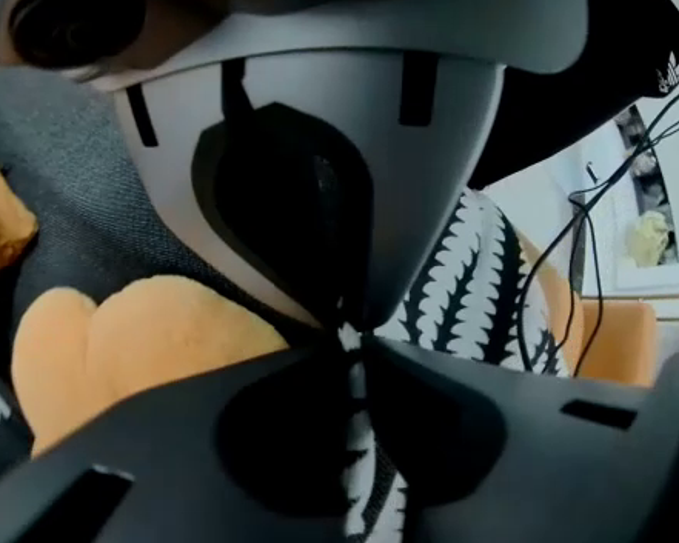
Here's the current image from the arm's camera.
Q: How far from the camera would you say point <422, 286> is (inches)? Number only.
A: 9.5
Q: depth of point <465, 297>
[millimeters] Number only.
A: 257
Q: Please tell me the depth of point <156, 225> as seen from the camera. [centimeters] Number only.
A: 15.7
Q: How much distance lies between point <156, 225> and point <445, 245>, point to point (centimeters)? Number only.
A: 28.2
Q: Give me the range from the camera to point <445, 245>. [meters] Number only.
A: 0.248
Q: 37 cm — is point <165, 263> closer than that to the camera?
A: yep
